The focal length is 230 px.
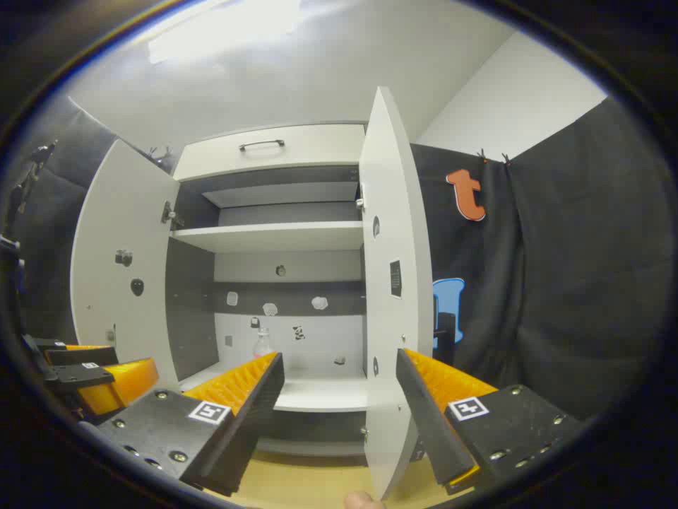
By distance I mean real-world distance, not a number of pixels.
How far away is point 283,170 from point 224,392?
1.650 ft

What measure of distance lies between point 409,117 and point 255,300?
6.785ft

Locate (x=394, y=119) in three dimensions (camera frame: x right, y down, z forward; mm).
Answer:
(65, -180, 215)

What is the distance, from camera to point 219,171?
1.467 feet

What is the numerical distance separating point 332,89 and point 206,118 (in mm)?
1041

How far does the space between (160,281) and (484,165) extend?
1.34m

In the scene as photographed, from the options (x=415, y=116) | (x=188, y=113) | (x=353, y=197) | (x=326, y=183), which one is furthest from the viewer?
(x=415, y=116)

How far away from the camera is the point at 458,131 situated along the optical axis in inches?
50.91

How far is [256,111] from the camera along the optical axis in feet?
4.50

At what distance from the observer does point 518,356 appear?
700mm

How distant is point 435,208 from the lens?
2.713 ft

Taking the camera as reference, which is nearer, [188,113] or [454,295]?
[454,295]

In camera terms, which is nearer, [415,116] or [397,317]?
[397,317]

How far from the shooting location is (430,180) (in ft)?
2.78

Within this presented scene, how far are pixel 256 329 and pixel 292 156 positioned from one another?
591 millimetres

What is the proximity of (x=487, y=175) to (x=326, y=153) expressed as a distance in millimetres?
846

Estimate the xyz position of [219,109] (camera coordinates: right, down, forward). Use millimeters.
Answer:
(-926, -1300, 1234)

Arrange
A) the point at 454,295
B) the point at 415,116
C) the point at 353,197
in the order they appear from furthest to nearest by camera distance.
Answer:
the point at 415,116 > the point at 454,295 > the point at 353,197

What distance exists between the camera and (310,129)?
1.596 feet

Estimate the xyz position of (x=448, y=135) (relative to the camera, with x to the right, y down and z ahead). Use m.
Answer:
(0.882, -1.092, 1.426)

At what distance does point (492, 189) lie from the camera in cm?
83.1

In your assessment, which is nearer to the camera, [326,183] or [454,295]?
[326,183]

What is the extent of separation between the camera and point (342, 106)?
4.778 feet
